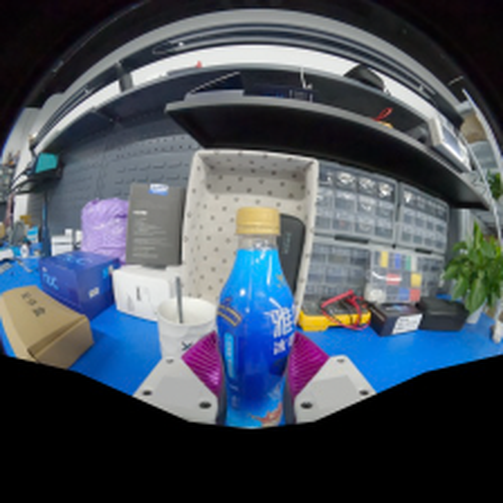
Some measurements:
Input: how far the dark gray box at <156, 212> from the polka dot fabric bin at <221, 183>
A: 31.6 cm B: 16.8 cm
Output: B
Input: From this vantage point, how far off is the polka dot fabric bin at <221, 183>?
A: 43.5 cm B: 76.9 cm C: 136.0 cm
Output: A
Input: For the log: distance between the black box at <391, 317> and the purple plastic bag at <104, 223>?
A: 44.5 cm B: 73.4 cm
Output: B
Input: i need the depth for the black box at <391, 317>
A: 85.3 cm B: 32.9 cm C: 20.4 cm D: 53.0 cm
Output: B
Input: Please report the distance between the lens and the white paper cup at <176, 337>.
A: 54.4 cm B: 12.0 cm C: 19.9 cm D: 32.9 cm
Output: C
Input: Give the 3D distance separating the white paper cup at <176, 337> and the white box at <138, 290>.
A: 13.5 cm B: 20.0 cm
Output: B
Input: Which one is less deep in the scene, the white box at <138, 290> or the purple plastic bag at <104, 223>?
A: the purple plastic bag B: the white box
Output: B
